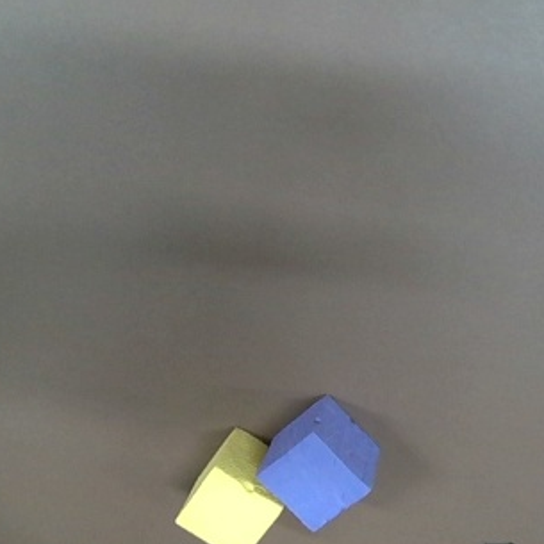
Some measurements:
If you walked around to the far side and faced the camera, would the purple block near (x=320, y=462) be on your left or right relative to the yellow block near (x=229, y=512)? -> left
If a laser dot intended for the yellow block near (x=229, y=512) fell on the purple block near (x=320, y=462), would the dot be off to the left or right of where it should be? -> right
